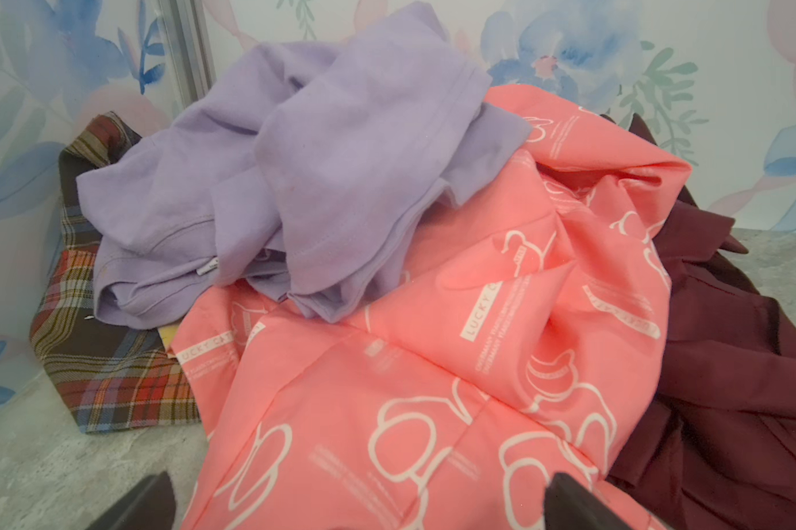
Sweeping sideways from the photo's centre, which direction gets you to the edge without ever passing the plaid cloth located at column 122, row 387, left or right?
right
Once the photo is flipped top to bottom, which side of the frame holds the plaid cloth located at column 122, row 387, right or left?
left
